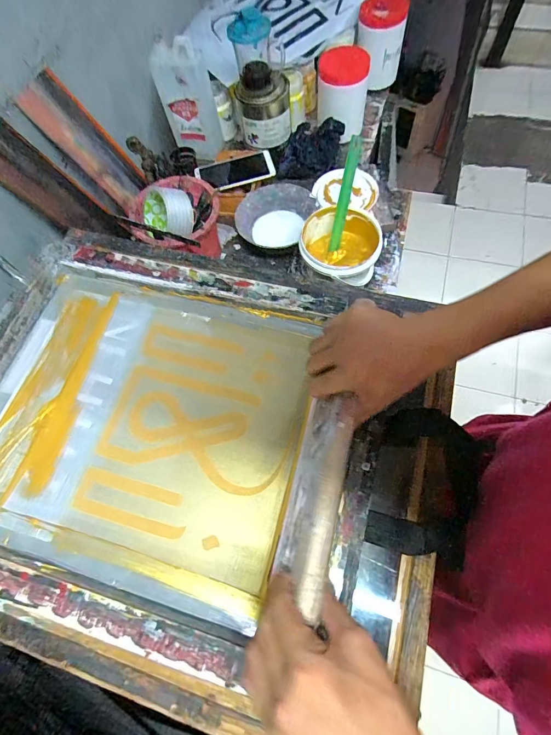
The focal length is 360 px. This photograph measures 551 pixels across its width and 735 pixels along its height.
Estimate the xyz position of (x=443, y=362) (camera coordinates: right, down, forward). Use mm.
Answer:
(150, -5, 320)

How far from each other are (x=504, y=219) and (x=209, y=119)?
4.683 ft

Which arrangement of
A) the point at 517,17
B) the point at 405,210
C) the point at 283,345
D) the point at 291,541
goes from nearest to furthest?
the point at 291,541
the point at 283,345
the point at 405,210
the point at 517,17

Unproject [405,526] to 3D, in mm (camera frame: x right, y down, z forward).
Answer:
(136, 168, 380)

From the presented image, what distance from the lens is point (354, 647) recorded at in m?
0.242

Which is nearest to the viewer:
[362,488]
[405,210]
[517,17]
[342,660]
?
[342,660]

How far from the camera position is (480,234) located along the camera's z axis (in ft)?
5.267

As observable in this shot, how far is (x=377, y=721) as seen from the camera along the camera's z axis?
21.5cm

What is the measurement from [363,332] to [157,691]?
0.384m

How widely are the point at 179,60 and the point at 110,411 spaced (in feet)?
2.198

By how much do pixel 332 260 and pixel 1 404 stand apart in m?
0.526

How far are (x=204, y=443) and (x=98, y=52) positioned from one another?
75.6cm

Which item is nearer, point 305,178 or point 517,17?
point 305,178

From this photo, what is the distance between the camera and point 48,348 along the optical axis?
0.479 metres

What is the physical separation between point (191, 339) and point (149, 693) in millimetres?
370

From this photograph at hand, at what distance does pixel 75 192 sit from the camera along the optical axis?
24.36 inches

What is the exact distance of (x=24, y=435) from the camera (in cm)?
43.6

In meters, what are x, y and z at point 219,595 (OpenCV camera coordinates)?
(-0.056, 0.229, 0.362)

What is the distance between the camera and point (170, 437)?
426mm

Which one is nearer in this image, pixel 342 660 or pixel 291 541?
pixel 342 660

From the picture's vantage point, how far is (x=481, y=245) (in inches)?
62.34

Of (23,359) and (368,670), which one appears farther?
(23,359)

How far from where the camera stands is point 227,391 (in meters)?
0.445
